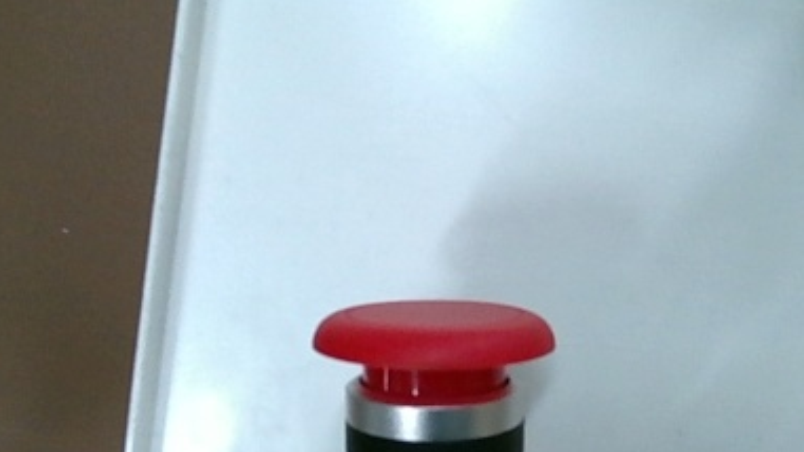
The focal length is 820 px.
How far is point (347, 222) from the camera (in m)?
0.26
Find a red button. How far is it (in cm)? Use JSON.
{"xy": [429, 351], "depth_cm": 12.8}
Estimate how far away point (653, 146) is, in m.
0.25
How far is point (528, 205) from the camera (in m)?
0.25
